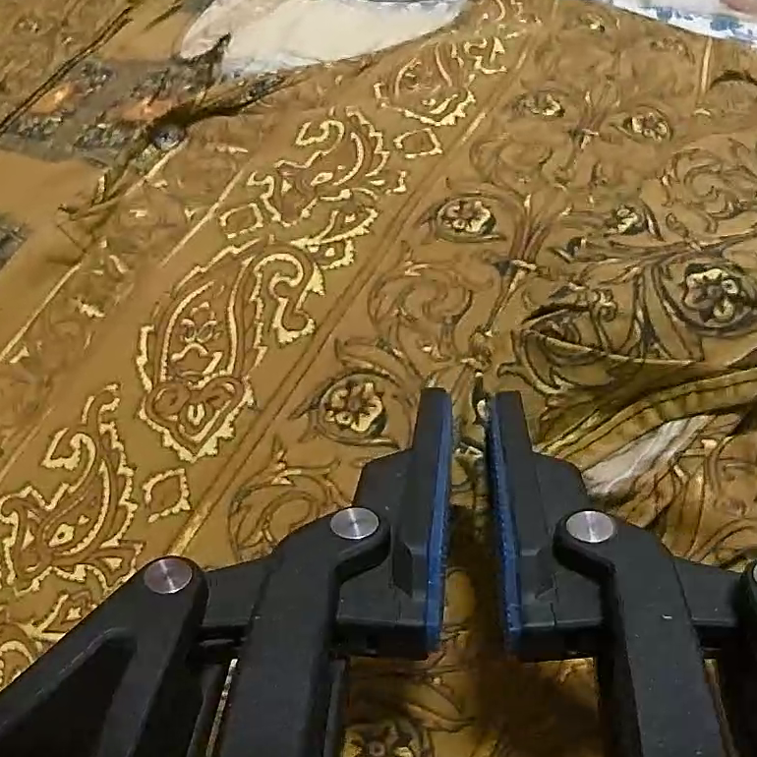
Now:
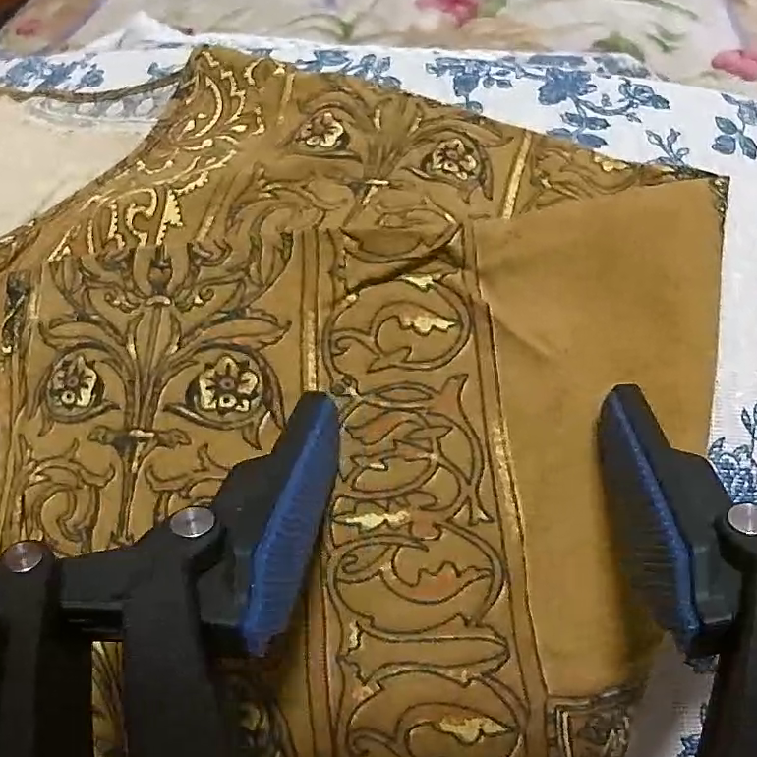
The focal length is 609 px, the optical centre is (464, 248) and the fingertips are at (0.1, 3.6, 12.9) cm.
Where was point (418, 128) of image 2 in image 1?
[644, 29]
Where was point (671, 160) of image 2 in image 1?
out of view
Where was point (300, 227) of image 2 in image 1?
[585, 62]
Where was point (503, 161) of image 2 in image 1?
[698, 49]
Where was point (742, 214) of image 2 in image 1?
out of view
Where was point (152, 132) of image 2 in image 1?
[458, 17]
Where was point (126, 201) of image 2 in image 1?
[459, 41]
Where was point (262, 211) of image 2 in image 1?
[556, 55]
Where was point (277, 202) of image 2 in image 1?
[565, 52]
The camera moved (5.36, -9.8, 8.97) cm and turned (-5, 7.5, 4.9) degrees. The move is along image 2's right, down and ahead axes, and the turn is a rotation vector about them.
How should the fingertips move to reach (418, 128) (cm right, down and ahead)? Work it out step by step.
Match in image 1: (644, 29)
Lens distortion: too large to triangulate
Depth ≈ 17.6 cm
Right of the camera = (x - centre x) * depth / focal length = (418 - 464) * 17.6 / 609 = -1.3 cm
Down from the camera = (y - centre y) * depth / focal length = (128 - 248) * 17.6 / 609 = -3.5 cm
Offset = (right, down, depth) - fingertips = (-1.3, -3.5, 17.6) - (0.1, 3.6, 12.9) = (-1.4, -7.1, 4.7) cm
Between the fingers? no
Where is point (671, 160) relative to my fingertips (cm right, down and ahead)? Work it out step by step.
Match in image 1: out of view, so can't triangulate
Depth ≈ 17.4 cm
Right of the camera ≈ 6.2 cm
Down from the camera ≈ -2.6 cm
Offset = (right, down, depth) - fingertips = (6.2, -2.6, 17.4) - (0.1, 3.6, 12.9) = (6.1, -6.2, 4.5) cm
Between the fingers? no
